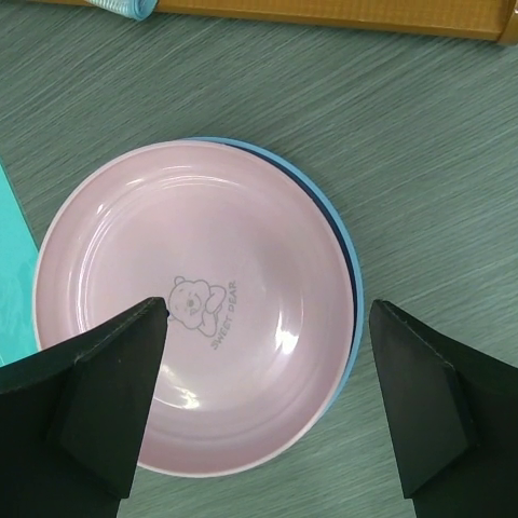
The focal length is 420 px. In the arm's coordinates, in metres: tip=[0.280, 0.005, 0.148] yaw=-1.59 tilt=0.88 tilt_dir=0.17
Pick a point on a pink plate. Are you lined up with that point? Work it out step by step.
Pink plate: pixel (199, 226)
Going straight down, the gripper lands at: (308, 286)
Error right in the image ≈ -0.068 m
Error up in the image ≈ 0.036 m
Image right, in the arm's axes = (cos(yaw), sin(yaw)) = (cos(-1.59), sin(-1.59)) = (-0.019, -1.000)
Image up, in the arm's axes = (-sin(yaw), cos(yaw)) = (1.000, -0.019)
Move = error right × image right + error up × image up = -0.068 × (-0.019, -1.000) + 0.036 × (1.000, -0.019) = (0.037, 0.067) m
New position = tip + move = (0.280, 0.005) + (0.037, 0.067) = (0.317, 0.072) m
Distance to move = √(0.037² + 0.067²) = 0.077 m
Lined up (within 0.02 m)? 0.077 ≥ 0.02, so no
